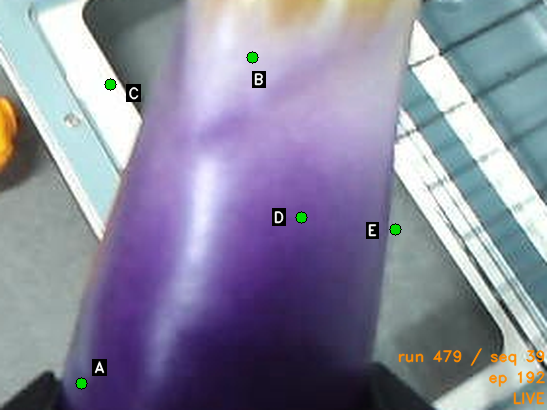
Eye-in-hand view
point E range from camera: 42.3 cm
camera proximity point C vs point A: point A
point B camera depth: 9.8 cm
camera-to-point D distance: 9.9 cm
